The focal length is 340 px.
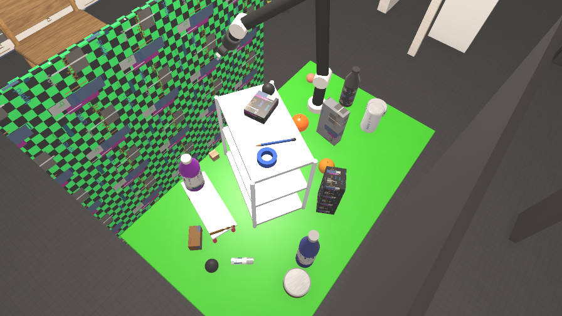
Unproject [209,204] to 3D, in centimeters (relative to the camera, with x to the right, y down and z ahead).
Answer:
(-23.1, 15.0, 109.1)

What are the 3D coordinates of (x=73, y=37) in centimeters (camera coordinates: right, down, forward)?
(-115.9, -67.2, 189.6)

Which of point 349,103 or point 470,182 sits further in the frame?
point 349,103

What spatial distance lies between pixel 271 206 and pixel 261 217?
0.183ft

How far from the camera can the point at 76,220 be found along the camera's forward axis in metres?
1.820

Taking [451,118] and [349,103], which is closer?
[349,103]

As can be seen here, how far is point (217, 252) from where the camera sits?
110.4cm

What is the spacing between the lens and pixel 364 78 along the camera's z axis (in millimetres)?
2482

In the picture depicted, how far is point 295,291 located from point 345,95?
795mm

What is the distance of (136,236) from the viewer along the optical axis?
111.9 cm

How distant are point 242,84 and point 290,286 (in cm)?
112.7

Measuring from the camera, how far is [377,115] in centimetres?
128.8

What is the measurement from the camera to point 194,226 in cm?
110.5

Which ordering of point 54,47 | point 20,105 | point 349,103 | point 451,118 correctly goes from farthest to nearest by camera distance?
1. point 451,118
2. point 54,47
3. point 349,103
4. point 20,105

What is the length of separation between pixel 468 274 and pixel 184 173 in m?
1.576

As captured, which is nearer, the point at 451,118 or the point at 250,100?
the point at 250,100

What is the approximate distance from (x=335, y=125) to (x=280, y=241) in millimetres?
463

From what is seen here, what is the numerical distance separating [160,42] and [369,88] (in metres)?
1.629

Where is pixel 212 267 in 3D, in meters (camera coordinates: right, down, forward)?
(-0.211, 0.336, 1.040)

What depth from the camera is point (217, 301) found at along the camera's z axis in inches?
40.41

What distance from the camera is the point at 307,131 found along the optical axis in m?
1.378

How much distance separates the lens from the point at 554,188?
2.065 meters

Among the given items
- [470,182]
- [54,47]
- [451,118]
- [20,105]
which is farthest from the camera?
[451,118]
